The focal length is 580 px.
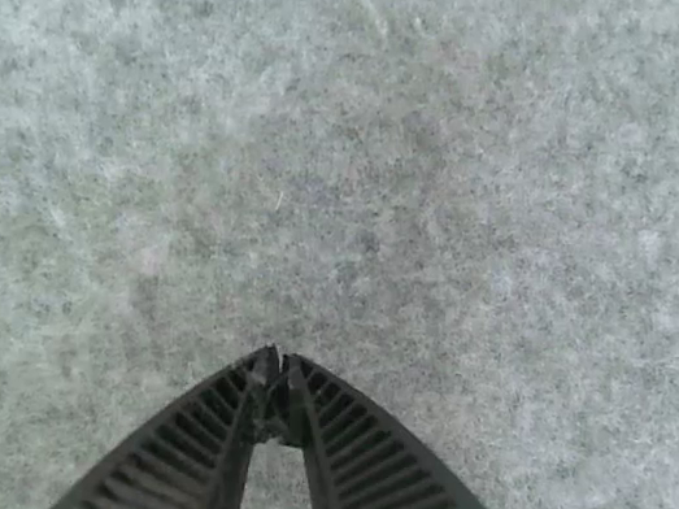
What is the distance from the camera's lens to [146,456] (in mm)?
92

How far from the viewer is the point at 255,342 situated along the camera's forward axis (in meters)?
0.15

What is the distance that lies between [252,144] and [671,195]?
133mm

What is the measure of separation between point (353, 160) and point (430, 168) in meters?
0.02

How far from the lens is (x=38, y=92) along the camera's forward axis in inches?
5.74

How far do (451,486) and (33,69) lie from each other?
0.448ft

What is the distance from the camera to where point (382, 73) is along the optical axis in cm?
17.1

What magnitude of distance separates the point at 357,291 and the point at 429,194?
1.40 inches

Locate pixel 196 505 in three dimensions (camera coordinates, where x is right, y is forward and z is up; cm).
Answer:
(-2.1, 8.4, -3.7)

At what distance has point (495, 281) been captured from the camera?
170mm

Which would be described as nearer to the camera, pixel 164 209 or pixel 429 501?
pixel 429 501

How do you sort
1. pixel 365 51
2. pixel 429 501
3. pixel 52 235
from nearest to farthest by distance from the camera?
pixel 429 501
pixel 52 235
pixel 365 51

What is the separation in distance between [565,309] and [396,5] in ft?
0.33

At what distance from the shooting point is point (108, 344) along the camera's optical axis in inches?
5.52

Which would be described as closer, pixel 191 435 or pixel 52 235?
pixel 191 435

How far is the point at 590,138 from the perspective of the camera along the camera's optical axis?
0.609 ft

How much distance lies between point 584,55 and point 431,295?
94mm

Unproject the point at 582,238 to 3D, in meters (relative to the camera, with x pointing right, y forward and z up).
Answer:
(0.073, 0.179, 0.005)

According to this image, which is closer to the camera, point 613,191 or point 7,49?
point 7,49

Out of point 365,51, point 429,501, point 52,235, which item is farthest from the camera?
point 365,51

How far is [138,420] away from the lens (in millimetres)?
139

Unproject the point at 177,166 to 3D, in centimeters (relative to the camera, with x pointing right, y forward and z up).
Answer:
(-4.2, 15.1, 2.3)

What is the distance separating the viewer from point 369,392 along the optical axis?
0.15 metres
